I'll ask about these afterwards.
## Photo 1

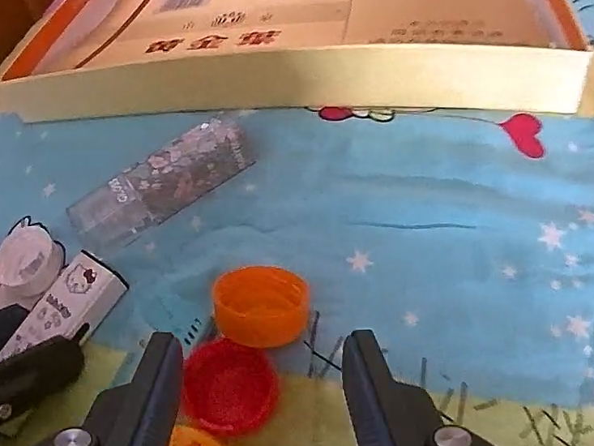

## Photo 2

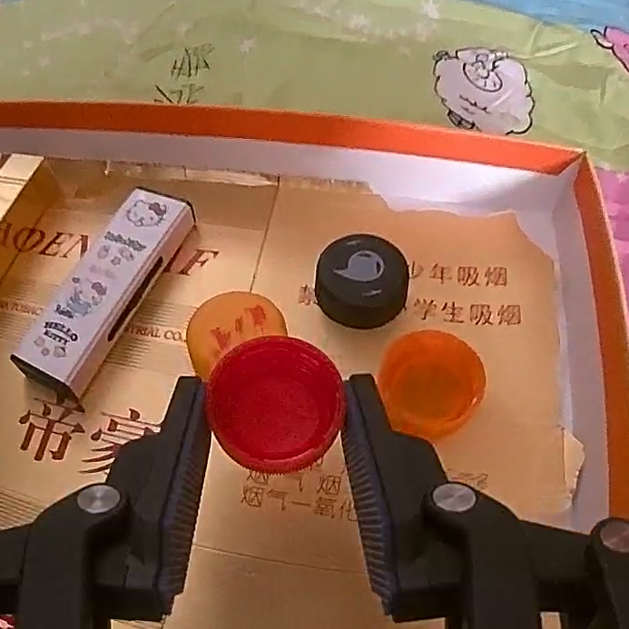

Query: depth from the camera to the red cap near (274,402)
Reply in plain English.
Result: By my estimate, the red cap near (274,402) is 11.4 centimetres from the camera.
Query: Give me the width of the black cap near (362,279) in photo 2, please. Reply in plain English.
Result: From the image, the width of the black cap near (362,279) in photo 2 is estimated at 2.8 centimetres.
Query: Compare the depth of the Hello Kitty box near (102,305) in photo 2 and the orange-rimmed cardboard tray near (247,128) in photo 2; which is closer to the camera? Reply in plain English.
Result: Between the Hello Kitty box near (102,305) in photo 2 and the orange-rimmed cardboard tray near (247,128) in photo 2, the one that comes first in depth is the Hello Kitty box.
